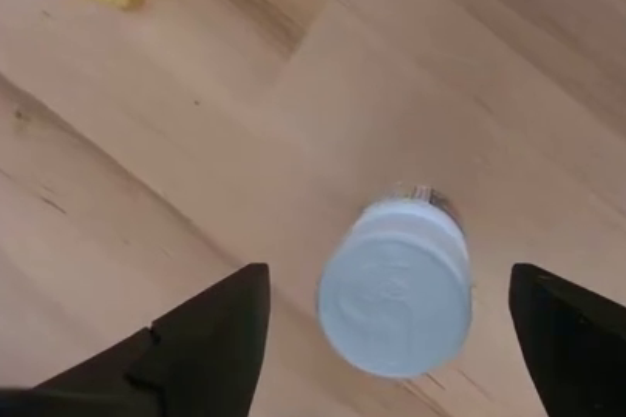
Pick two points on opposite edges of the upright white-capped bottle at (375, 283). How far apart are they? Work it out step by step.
Physical span ≈ 3.2 cm
Opposite edges: (319, 286), (470, 280)
Apparent span = sqrt((470 - 319)^2 + (286 - 280)^2) = 151 px
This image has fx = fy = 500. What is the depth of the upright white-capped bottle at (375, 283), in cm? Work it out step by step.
Distance from the camera = focal length * physical span / apparent span = 500 * 3.2 / 151 = 10.6 cm
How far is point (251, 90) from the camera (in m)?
0.173
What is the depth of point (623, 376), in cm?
7.0
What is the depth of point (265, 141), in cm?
17.5
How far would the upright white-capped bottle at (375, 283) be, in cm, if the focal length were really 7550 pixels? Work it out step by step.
Distance from the camera = focal length * physical span / apparent span = 7550 * 3.2 / 151 = 160.0 cm
